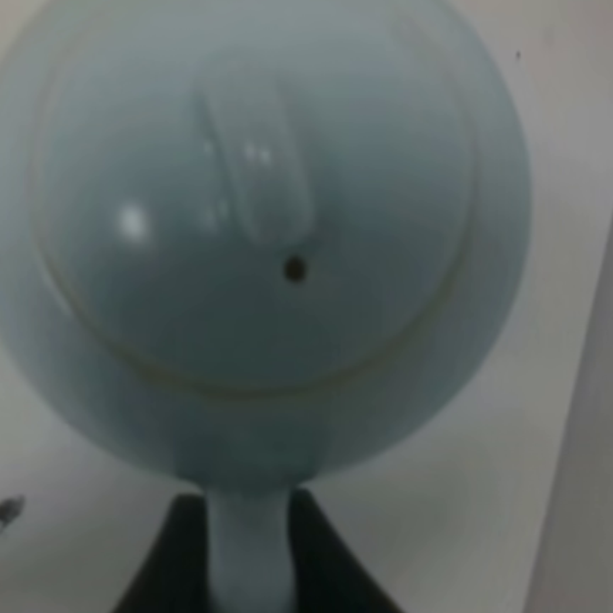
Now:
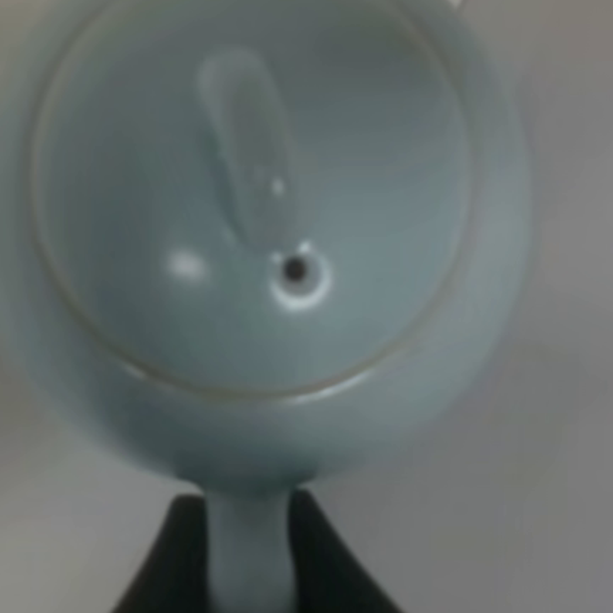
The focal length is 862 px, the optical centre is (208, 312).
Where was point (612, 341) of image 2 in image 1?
out of view
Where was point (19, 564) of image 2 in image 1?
out of view
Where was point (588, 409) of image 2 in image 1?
out of view
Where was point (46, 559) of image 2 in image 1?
out of view
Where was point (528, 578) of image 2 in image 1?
out of view
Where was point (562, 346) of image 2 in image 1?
out of view
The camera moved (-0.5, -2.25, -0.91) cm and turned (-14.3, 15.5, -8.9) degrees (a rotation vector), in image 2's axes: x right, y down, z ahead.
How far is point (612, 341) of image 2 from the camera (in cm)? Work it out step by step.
Same point in image 1: out of view, so can't triangulate
Depth ≈ 29.2 cm
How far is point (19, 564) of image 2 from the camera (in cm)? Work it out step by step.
Same point in image 1: out of view, so can't triangulate
Depth ≈ 29.1 cm
